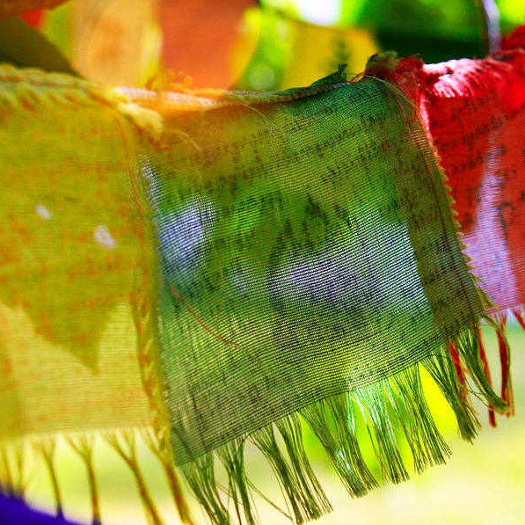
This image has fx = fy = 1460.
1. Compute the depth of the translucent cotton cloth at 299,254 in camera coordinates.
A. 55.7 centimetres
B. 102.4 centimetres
A. 55.7 centimetres
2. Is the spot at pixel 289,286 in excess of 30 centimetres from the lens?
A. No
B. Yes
B. Yes
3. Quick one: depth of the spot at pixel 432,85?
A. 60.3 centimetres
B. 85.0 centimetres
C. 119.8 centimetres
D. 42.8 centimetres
A. 60.3 centimetres
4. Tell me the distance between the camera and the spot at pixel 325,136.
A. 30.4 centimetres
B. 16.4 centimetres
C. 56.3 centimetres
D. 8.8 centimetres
C. 56.3 centimetres
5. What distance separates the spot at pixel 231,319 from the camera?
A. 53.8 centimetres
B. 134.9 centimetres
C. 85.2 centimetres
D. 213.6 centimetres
A. 53.8 centimetres
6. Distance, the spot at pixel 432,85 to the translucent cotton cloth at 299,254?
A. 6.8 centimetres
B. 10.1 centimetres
B. 10.1 centimetres
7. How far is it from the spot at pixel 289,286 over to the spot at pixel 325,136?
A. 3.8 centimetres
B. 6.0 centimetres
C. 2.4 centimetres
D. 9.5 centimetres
B. 6.0 centimetres
